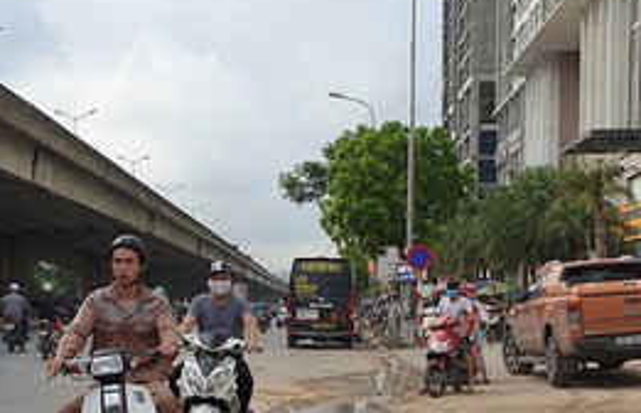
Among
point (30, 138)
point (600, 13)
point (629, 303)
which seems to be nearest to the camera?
point (629, 303)

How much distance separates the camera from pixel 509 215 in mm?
47938

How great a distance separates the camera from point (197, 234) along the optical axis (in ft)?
222

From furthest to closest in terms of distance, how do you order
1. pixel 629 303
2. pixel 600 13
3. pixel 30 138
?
1. pixel 600 13
2. pixel 30 138
3. pixel 629 303

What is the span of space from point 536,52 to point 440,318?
64650mm

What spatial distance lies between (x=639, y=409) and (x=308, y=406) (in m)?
4.70

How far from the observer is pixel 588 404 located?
1231 cm

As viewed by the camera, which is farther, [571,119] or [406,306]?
[571,119]

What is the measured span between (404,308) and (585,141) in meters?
21.8

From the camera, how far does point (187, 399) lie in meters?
7.77

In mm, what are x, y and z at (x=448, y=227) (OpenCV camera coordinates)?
(6855, 1179, 56357)

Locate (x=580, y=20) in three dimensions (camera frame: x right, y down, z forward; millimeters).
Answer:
(16543, -11694, 68043)

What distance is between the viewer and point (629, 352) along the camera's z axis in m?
13.8

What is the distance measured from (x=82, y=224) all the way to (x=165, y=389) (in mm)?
45583

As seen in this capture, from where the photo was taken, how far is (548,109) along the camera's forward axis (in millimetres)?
74959

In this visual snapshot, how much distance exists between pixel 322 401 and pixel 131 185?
32.2 metres

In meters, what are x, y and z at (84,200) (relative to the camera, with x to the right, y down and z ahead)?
(-8.91, -0.21, 39.19)

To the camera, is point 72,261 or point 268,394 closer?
point 268,394

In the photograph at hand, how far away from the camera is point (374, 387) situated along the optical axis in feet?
57.5

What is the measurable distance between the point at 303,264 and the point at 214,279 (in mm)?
24902

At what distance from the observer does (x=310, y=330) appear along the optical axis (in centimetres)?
3232

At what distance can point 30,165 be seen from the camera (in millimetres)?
32274

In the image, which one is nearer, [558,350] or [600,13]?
[558,350]
